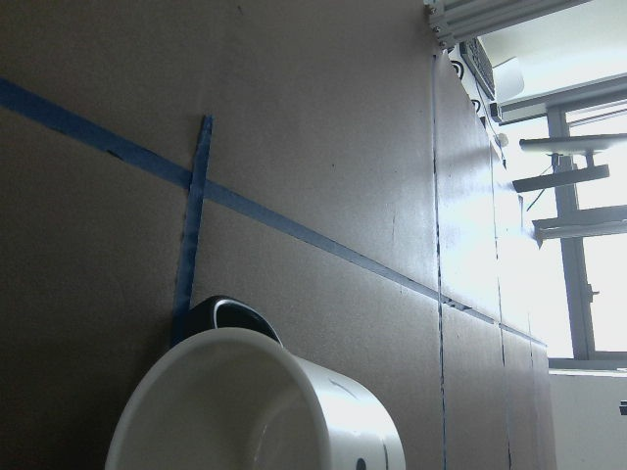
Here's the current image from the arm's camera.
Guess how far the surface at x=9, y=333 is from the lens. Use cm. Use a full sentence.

The surface at x=9, y=333 has a depth from the camera of 14.6 cm.

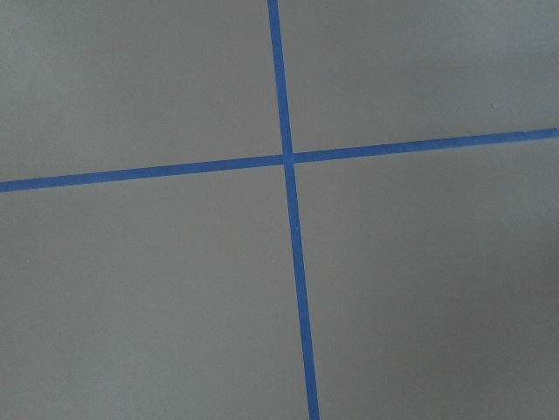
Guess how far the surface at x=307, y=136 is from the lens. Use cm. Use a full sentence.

The surface at x=307, y=136 has a depth from the camera of 39.2 cm.

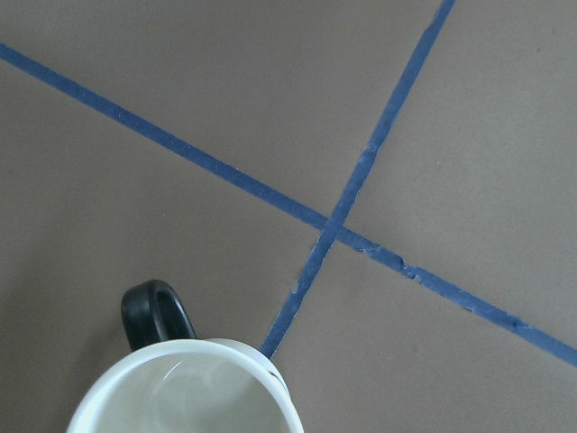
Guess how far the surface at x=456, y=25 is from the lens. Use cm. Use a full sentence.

The surface at x=456, y=25 has a depth from the camera of 30.1 cm.

